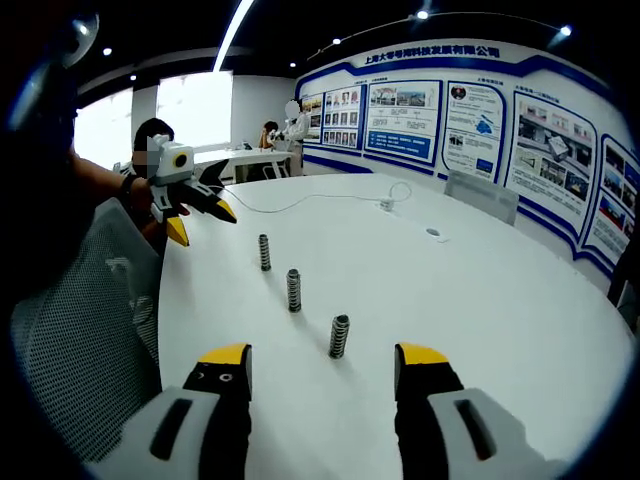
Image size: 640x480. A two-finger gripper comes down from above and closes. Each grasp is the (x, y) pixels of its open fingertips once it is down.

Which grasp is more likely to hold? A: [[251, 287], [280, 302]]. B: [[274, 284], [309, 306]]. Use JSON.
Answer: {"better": "B", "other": "slips"}

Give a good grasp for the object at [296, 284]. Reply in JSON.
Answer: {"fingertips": [[278, 293], [309, 292]]}

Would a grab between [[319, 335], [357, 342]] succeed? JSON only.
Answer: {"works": true}

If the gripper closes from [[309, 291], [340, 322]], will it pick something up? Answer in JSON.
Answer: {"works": false, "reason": "misses"}

